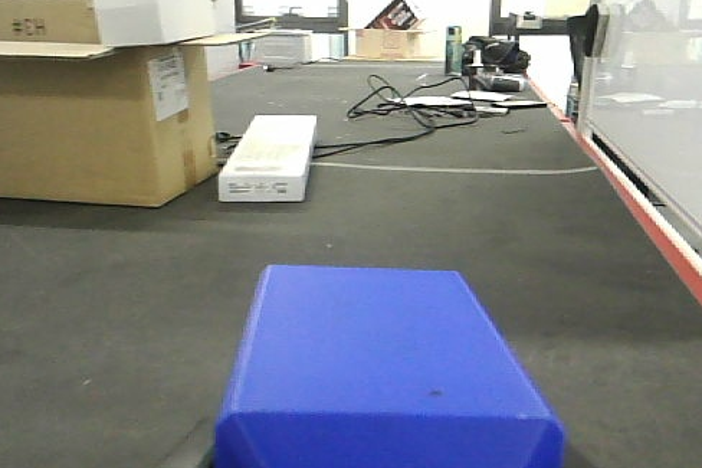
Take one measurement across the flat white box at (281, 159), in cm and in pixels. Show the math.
Actual size ≈ 14.9 cm
Edge pixels: (228, 159), (311, 159)
Apparent size = 311 - 228 = 83 px
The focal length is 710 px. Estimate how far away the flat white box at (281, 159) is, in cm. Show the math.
Distance from the camera = focal length * actual size / apparent size = 710 * 14.9 / 83 = 127.5 cm
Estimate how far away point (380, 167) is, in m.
1.429
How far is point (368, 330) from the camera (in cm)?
12.0
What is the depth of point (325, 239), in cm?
101.8
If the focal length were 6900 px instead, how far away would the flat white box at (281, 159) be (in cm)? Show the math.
Distance from the camera = focal length * actual size / apparent size = 6900 * 14.9 / 83 = 1238.7 cm
